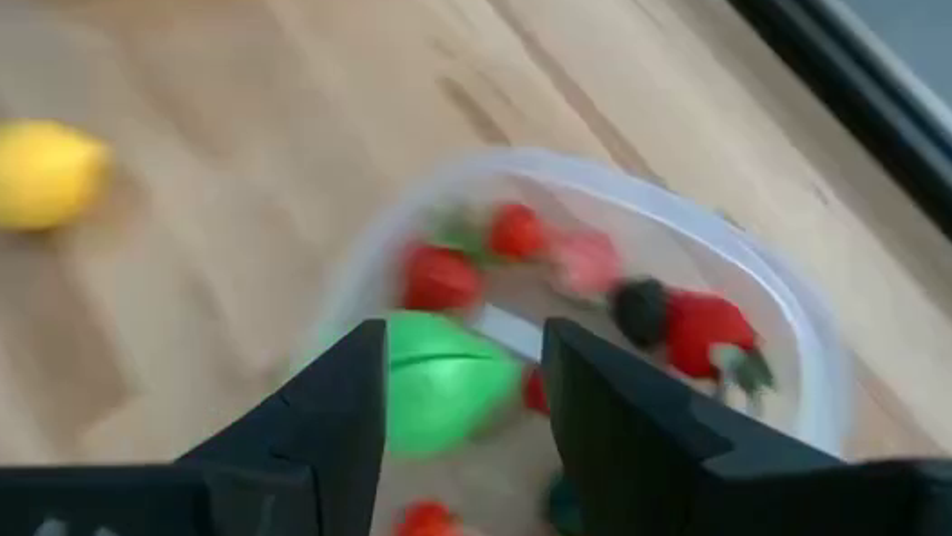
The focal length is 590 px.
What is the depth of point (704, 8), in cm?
28.2
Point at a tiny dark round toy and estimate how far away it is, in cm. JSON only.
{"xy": [636, 297], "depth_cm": 22.1}
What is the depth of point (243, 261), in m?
0.25
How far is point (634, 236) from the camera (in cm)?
23.2
